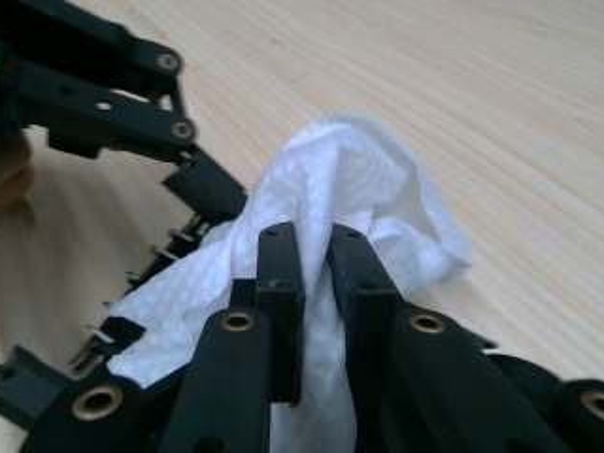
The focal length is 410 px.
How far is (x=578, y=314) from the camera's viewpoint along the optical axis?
157 mm

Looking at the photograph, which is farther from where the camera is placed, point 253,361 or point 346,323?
point 346,323

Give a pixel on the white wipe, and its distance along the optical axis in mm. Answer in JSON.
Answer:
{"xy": [359, 189], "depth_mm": 107}

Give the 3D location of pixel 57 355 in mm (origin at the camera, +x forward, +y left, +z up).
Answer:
(138, 87, -46)

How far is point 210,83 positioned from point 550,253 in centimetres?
19.6

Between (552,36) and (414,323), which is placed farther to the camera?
(552,36)

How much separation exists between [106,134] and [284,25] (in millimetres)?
213

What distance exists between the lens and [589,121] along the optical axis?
0.745 ft

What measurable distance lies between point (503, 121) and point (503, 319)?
0.119 m

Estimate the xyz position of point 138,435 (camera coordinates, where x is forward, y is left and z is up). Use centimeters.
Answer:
(5.1, 2.1, -2.7)

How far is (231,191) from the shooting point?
13.4 centimetres

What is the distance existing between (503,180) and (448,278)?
0.065 meters

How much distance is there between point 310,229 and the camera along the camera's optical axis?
0.091 meters

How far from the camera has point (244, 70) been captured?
25.2 cm

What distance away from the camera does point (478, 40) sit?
0.279 meters

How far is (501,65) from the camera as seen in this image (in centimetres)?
26.1

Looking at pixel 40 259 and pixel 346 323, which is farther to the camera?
pixel 40 259

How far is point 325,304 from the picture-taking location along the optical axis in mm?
86
